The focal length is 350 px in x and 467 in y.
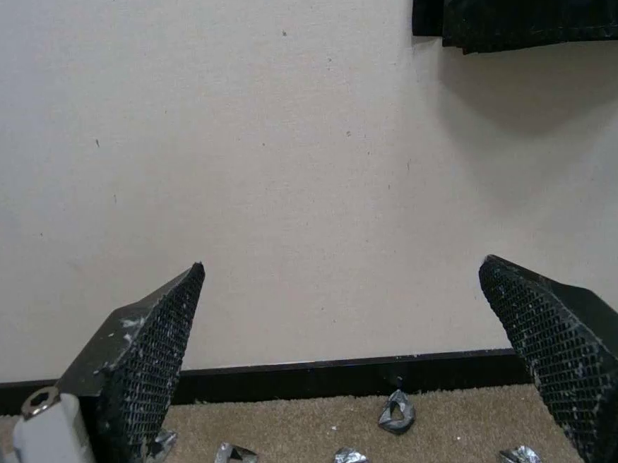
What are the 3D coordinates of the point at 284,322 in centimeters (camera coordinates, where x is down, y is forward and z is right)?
(10.7, 54.2, -3.7)

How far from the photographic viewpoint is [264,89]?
1.415 feet

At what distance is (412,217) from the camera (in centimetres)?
47.9

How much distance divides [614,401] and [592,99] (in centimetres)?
46.6

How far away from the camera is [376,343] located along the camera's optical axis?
551 mm

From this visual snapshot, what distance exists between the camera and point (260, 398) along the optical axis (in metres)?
0.581

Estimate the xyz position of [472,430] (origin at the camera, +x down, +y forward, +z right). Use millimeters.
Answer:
(222, 501, 243)

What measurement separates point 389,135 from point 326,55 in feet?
0.358

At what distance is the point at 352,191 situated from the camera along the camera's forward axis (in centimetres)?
47.0

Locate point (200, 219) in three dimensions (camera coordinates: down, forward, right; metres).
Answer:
(-0.013, 0.490, -0.152)

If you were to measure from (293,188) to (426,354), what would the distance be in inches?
11.80

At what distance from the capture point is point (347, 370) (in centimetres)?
55.9

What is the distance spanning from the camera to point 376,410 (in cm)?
54.5

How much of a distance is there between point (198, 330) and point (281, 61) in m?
0.333

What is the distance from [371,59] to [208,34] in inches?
7.76

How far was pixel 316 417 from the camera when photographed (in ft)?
1.790

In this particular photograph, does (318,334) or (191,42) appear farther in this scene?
(318,334)

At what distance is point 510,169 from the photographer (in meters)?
0.451

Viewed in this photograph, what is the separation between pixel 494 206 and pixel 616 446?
1.431 ft
